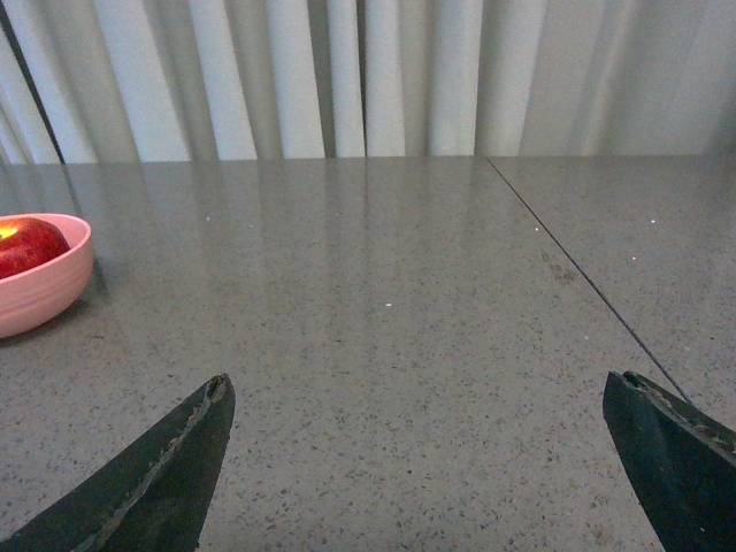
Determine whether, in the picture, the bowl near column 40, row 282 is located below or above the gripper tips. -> above
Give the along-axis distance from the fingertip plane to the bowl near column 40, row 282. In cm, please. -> 17.9 centimetres
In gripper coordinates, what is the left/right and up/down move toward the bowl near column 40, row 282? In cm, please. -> 22.2 centimetres to the left and 7.9 centimetres down
